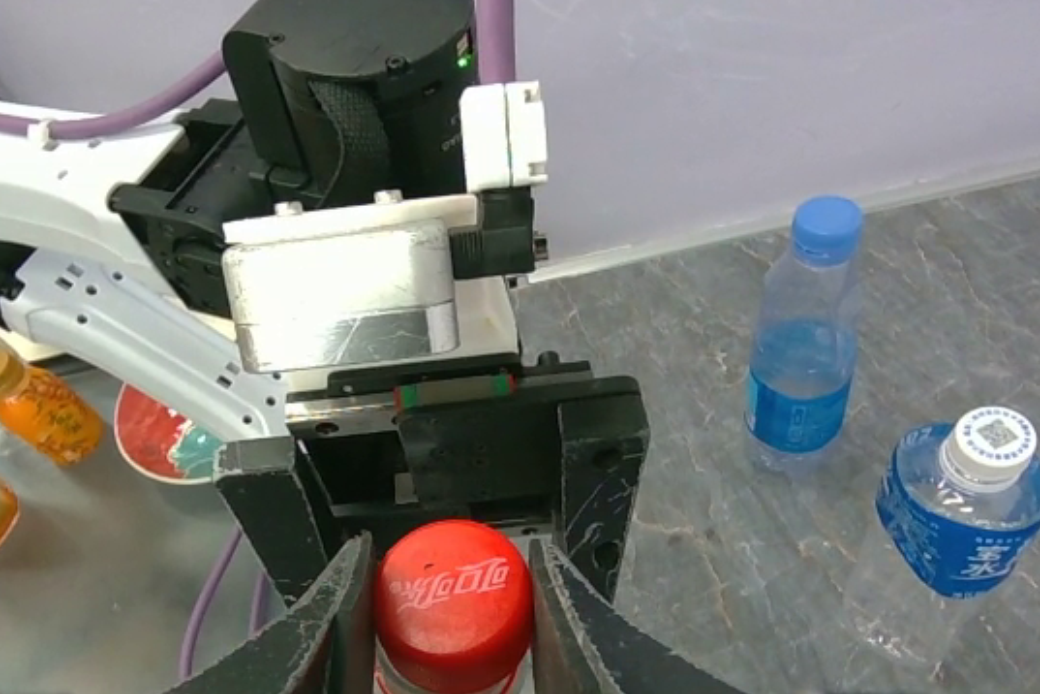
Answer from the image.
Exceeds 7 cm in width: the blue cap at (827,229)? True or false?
False.
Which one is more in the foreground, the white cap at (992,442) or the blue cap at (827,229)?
The white cap.
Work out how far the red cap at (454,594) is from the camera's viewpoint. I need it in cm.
About 13.0 cm.
